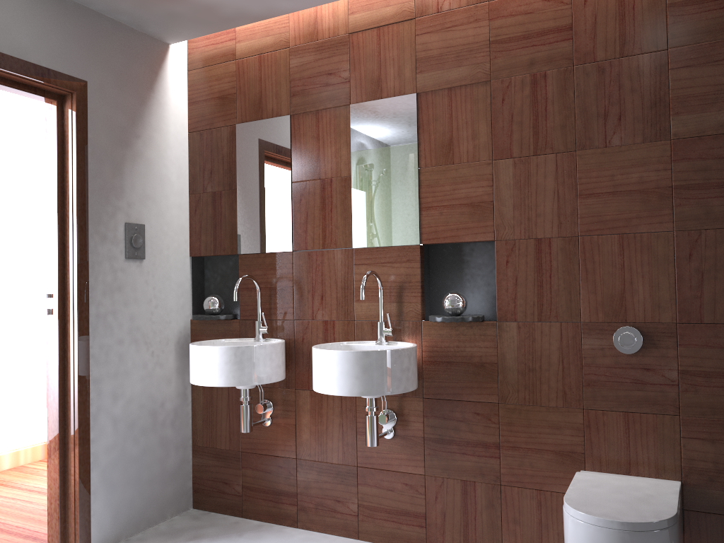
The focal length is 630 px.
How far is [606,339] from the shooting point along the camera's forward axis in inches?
89.2

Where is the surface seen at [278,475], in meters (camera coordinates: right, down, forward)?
(-0.39, 0.95, 2.92)

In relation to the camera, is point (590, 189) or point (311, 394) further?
point (311, 394)

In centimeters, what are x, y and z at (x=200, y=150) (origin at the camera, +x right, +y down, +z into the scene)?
(-82, -61, 317)

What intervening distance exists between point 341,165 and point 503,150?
730 millimetres

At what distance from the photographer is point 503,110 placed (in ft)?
8.07

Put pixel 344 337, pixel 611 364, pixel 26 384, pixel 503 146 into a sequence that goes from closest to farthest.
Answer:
pixel 611 364 → pixel 503 146 → pixel 344 337 → pixel 26 384

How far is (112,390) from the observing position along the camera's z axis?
2.74 metres

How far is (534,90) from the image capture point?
240 centimetres

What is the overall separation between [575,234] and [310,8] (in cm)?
150

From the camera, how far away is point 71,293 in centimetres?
261

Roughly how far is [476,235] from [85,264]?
5.35ft

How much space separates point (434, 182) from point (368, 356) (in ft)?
2.61

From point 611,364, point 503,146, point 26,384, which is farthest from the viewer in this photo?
point 26,384

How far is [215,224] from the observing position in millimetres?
3115

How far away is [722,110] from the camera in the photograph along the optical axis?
2.10 m

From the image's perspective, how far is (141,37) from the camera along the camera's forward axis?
9.68ft

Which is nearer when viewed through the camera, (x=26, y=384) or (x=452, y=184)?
(x=452, y=184)

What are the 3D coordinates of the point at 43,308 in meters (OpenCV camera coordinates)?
(-2.13, 0.25, 4.20)

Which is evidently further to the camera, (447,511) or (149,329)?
(149,329)

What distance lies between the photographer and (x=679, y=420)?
2.15 meters

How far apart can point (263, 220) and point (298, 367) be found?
71 centimetres

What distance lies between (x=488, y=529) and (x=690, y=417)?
0.87 m
